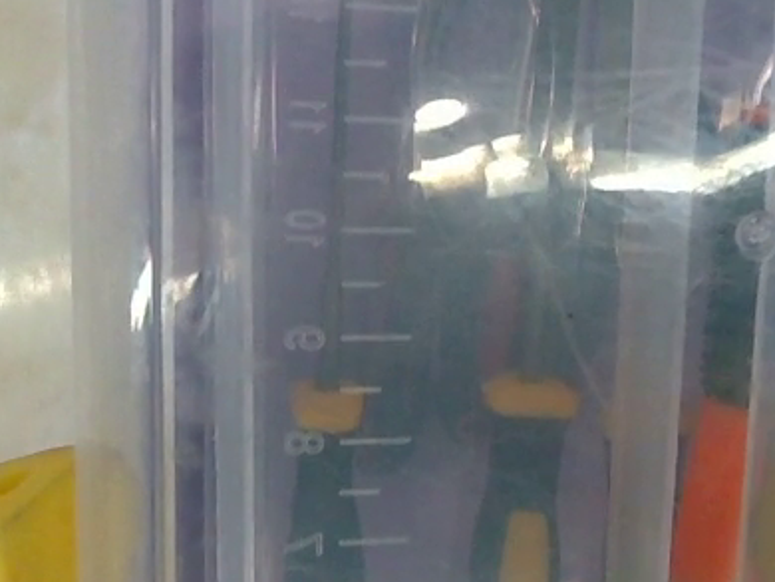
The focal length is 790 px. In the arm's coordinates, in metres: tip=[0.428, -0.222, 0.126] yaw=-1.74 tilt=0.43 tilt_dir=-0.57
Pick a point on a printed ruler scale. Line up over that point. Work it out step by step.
Printed ruler scale: pixel (336, 227)
Spot straight below the gripper: (438, 495)
Error right in the picture ≈ -0.011 m
Error up in the picture ≈ 0.032 m
Picture right, in the arm's axes = (cos(yaw), sin(yaw)) = (cos(-1.74), sin(-1.74)) = (-0.168, -0.986)
Picture up, in the arm's axes = (-sin(yaw), cos(yaw)) = (0.986, -0.168)
Move = error right * picture right + error up * picture up = -0.011 * (-0.168, -0.986) + 0.032 * (0.986, -0.168) = (0.033, 0.005) m
Goal = tip + move = (0.428, -0.222) + (0.033, 0.005) = (0.461, -0.217) m
Distance to move = sqrt(0.033^2 + 0.005^2) = 0.033 m
Lined up before the move (within 0.02 m)? 0.033 >= 0.02, so no
